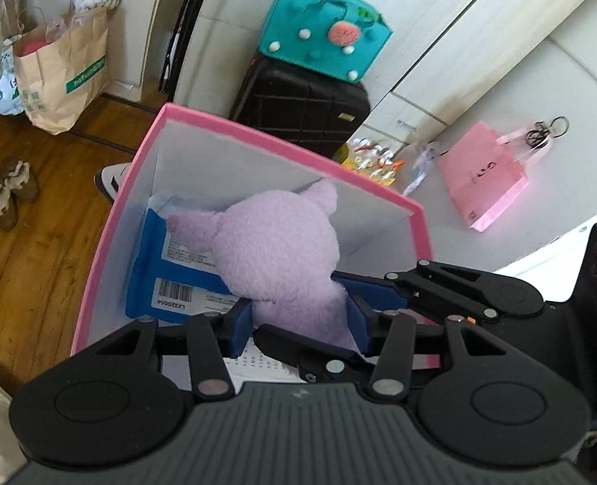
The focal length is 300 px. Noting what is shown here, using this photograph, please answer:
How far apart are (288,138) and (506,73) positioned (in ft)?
2.83

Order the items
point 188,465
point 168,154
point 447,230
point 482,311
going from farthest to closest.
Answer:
point 447,230 → point 168,154 → point 482,311 → point 188,465

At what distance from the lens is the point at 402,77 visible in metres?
0.84

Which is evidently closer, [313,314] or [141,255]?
[313,314]

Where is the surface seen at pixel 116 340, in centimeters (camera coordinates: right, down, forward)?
(-5.5, 3.0, 7.4)

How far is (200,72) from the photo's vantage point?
2.610ft

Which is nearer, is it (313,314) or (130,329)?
(130,329)

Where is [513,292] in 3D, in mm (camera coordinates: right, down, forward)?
(117, 28, 129)

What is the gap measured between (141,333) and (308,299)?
8.0 cm

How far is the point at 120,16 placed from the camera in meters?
0.62

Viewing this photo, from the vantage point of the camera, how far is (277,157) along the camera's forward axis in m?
0.18

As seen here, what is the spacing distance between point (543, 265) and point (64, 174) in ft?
5.11

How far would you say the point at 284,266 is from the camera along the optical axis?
13.9 cm

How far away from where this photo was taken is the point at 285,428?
0.04m

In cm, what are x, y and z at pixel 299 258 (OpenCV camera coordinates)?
(0.0, 0.8, 14.3)

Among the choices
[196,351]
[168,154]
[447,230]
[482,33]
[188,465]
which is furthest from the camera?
[447,230]

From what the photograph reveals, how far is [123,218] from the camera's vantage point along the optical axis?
0.13m

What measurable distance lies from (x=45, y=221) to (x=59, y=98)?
36.8 cm

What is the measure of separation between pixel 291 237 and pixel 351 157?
1.05m

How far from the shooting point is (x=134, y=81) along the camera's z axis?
87.8cm

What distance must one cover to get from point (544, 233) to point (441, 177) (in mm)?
484

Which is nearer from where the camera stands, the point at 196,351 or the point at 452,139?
the point at 196,351

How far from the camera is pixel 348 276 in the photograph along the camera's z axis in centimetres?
16.5
